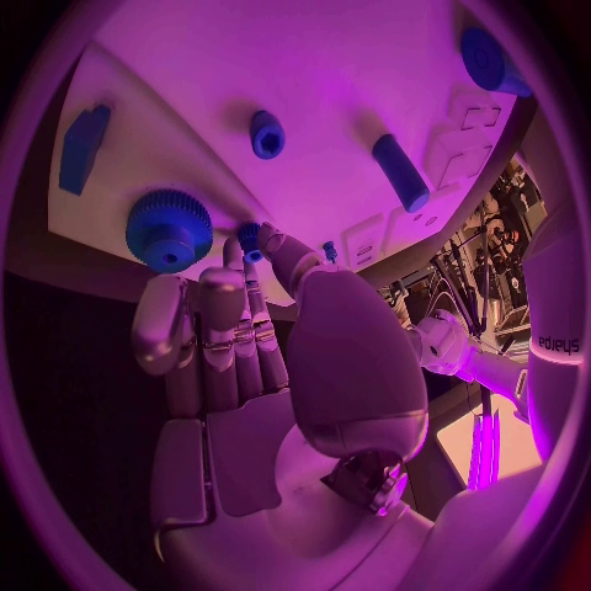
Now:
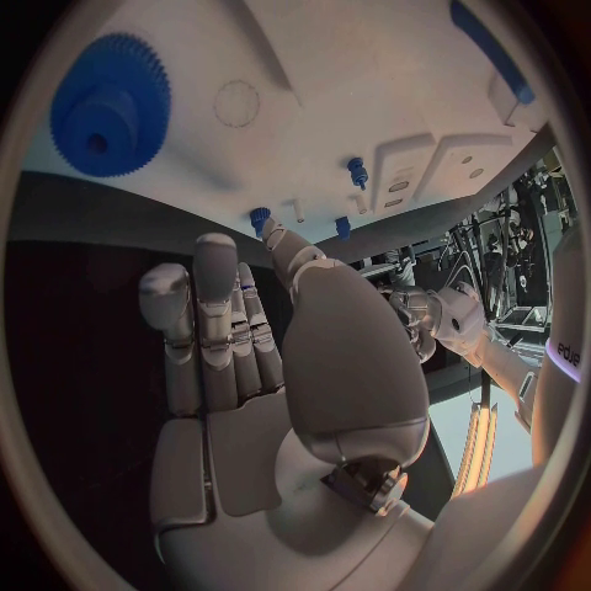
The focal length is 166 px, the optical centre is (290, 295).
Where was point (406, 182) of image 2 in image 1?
[370, 246]
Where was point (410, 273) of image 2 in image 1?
[403, 305]
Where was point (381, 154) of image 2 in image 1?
[345, 236]
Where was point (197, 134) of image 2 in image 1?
[222, 246]
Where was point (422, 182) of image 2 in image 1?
[385, 241]
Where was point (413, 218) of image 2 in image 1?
[388, 263]
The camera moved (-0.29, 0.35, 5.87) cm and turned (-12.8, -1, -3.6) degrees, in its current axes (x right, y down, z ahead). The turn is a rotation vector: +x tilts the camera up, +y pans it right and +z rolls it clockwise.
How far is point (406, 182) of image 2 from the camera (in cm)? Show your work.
In image 1: (370, 246)
Lens distortion: too large to triangulate
Depth ≈ 13.7 cm
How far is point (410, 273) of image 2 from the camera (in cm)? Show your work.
In image 1: (403, 305)
Lens distortion: too large to triangulate
Depth ≈ 133.8 cm
